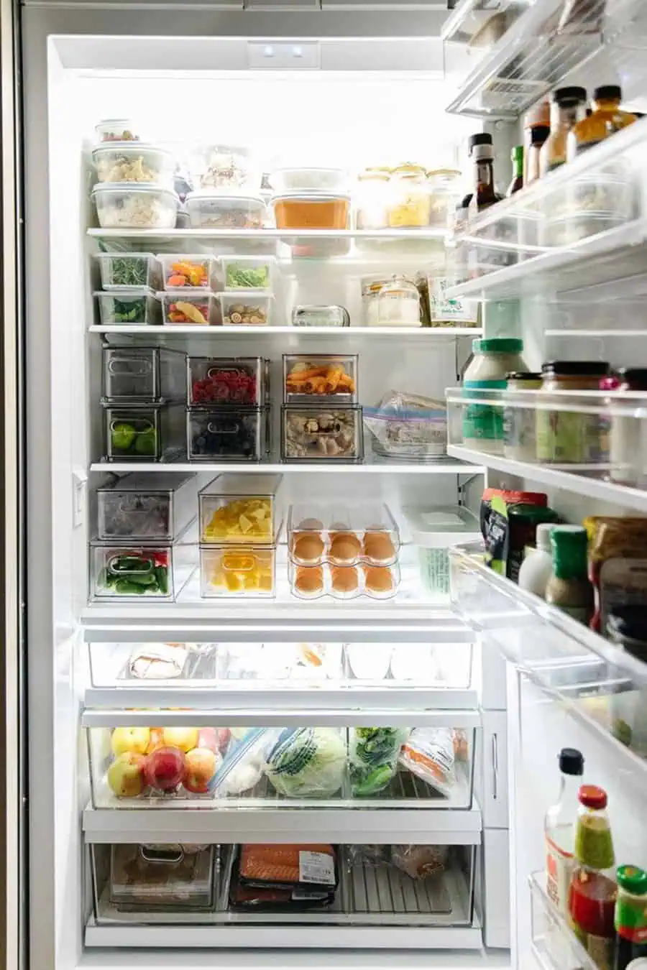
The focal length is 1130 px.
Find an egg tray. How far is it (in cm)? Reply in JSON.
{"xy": [341, 581], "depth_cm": 179.3}
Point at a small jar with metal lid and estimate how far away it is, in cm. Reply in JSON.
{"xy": [571, 414], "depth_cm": 121.4}
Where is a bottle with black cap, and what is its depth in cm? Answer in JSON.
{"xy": [563, 829], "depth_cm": 129.7}
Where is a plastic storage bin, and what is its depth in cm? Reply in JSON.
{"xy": [161, 877], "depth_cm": 181.3}
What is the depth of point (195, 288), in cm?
181.4
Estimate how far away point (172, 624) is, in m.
1.752
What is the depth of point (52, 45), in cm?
163.8
